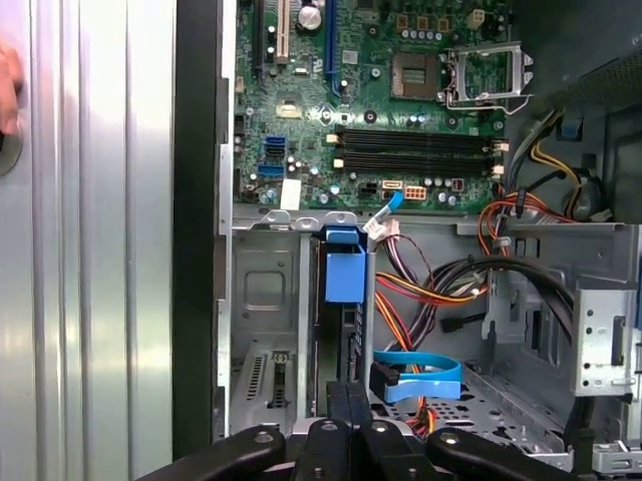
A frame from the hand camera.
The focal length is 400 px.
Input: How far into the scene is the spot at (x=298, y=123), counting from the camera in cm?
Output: Roughly 34.1 centimetres
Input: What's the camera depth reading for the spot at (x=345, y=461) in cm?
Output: Roughly 9.3 centimetres
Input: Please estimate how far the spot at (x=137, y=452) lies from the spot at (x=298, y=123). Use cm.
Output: Roughly 33.4 centimetres
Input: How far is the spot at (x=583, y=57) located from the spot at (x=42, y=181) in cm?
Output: Roughly 44.0 centimetres
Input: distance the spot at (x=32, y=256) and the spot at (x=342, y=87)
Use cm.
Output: Roughly 30.9 centimetres
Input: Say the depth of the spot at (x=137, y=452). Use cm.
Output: Roughly 36.4 centimetres
